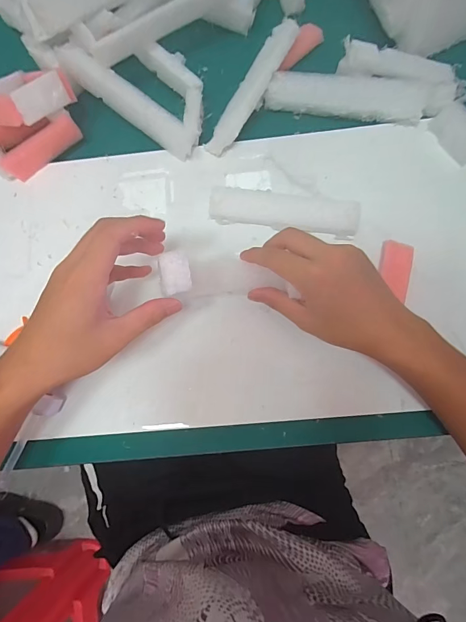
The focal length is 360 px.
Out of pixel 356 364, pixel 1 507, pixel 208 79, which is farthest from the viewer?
pixel 1 507

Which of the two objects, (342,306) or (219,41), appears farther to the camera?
(219,41)

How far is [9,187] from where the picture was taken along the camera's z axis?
40.7 cm

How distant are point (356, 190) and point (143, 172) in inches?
9.19

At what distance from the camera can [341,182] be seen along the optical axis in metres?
0.380

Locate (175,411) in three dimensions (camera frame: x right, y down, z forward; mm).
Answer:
(-57, 99, 354)

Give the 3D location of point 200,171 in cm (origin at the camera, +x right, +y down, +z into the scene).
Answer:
(-3.6, -15.3, 39.4)

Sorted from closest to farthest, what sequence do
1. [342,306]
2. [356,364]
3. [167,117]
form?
1. [342,306]
2. [356,364]
3. [167,117]

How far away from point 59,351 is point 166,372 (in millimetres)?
128

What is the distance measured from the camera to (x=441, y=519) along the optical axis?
999 millimetres

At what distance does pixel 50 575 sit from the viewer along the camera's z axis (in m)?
0.897

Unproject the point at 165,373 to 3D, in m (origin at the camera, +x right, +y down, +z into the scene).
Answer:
(-0.068, 0.063, 0.360)

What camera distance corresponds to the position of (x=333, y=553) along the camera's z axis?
1.352ft

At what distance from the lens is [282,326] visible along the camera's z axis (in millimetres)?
355

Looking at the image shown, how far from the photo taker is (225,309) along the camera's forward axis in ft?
1.186

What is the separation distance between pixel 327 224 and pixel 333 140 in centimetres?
10.7

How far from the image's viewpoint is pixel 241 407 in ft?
1.140

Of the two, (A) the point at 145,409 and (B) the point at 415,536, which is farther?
(B) the point at 415,536

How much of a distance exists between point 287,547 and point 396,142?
17.84 inches

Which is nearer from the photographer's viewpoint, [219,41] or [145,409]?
[145,409]

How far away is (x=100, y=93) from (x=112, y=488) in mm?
491

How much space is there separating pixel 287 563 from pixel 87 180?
470 millimetres

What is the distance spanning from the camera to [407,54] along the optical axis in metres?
0.388
